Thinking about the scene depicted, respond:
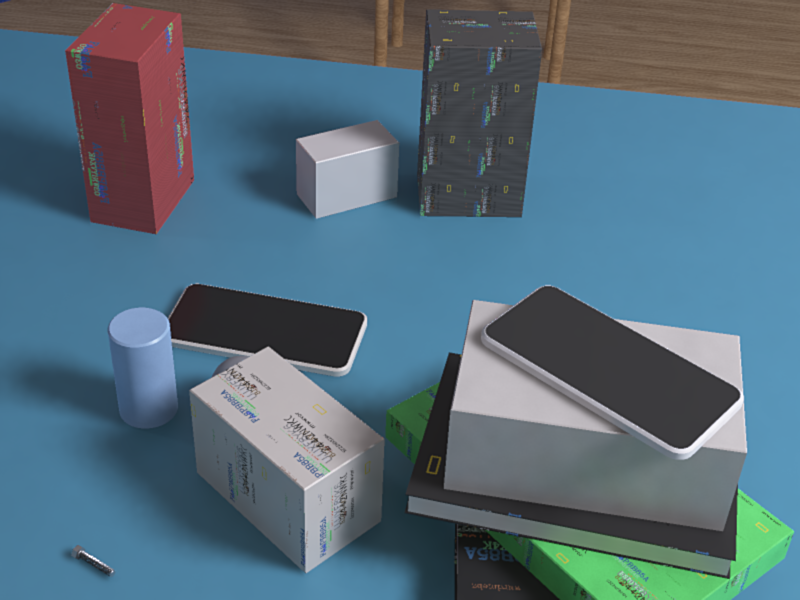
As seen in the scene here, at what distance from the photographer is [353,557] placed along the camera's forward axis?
0.806 metres

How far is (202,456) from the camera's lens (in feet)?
2.751

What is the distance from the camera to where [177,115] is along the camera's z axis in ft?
3.498

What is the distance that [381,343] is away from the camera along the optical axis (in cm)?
97.1

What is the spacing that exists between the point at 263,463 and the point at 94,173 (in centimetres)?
38.5

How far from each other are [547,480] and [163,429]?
300mm

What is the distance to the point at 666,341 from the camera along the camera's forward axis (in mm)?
767

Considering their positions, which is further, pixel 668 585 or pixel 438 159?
pixel 438 159

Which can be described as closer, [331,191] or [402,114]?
[331,191]

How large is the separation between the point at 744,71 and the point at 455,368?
243.4cm

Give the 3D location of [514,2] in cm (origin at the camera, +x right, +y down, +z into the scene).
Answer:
(30.6, -79.4, 330.4)

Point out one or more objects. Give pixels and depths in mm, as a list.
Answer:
- box [132, 116]: 998 mm

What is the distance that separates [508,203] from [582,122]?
0.627 ft

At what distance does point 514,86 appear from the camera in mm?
1025

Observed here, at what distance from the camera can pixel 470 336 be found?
76.4 cm

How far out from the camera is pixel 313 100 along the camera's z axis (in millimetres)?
1257

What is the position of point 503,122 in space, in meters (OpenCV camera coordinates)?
(0.088, -0.150, 1.047)

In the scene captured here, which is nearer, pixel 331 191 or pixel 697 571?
pixel 697 571
